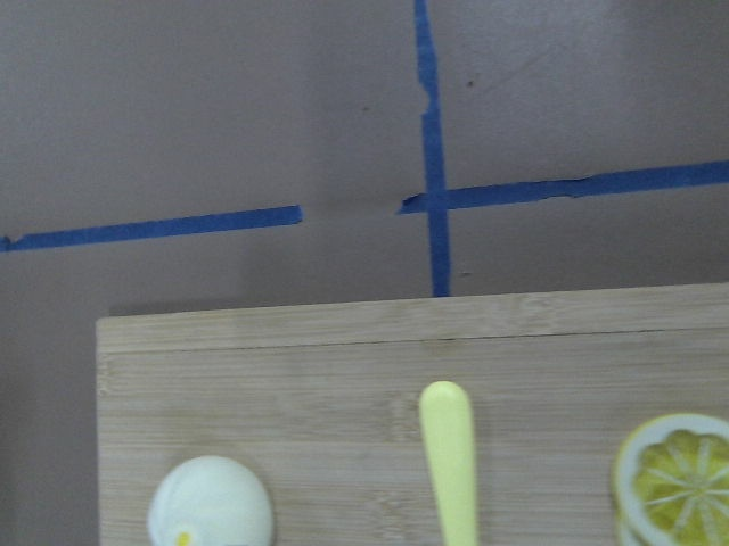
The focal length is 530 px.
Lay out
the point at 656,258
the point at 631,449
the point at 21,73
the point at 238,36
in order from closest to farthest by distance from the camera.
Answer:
the point at 631,449
the point at 656,258
the point at 238,36
the point at 21,73

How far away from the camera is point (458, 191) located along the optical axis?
25.9 cm

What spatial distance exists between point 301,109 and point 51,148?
0.162m

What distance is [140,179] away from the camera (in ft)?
0.999

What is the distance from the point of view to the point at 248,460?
10.28 inches

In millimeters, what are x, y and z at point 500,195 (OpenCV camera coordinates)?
(65, -37, 253)

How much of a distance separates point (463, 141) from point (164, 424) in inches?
8.29

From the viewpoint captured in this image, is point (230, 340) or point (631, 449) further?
point (230, 340)

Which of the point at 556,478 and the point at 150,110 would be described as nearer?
the point at 556,478

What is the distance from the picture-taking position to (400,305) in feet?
0.810

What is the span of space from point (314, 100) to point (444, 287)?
0.397ft

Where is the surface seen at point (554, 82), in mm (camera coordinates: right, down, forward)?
(90, -90, 251)

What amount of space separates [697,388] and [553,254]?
0.261 ft

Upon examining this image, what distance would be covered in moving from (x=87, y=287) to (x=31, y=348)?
5.3 cm

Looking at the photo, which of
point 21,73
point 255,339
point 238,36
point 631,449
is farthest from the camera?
point 21,73

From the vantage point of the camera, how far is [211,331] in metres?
0.272

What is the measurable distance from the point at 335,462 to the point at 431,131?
0.168 metres

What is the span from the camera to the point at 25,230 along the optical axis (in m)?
0.322

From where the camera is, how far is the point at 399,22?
0.272 m

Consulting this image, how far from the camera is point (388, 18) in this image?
0.898ft

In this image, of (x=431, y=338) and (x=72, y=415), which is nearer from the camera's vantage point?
(x=431, y=338)

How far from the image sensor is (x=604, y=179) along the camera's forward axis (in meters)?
0.242

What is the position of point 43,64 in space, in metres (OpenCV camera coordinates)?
(-0.201, -0.129, 0.327)
